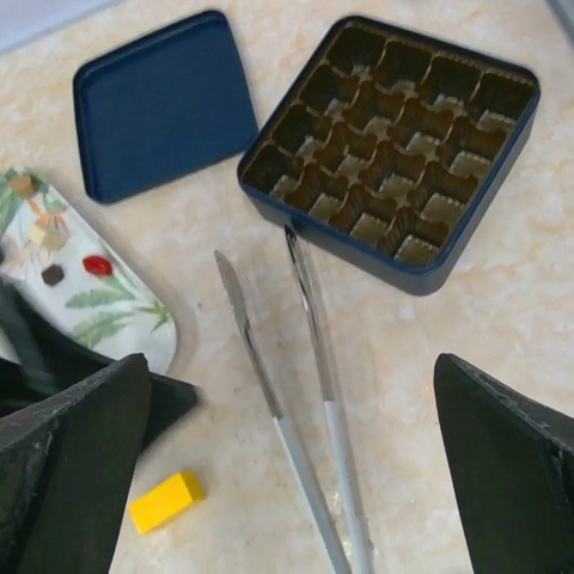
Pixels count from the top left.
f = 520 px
Which border of the frame, right or left, lies furthest from the white leaf-printed tray @ (105, 310)?
=> Right.
Which half of the photo would you search to find the part of the white leaf-printed tray @ (105, 310), right or left?
=> Left.
